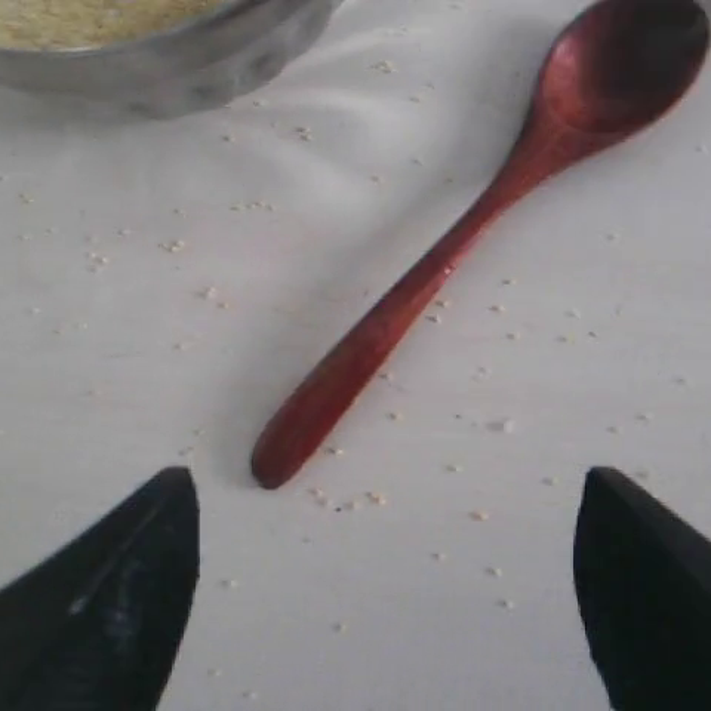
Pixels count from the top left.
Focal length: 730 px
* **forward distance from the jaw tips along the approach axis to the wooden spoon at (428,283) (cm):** 9.4
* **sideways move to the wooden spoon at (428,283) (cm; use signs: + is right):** 1.1
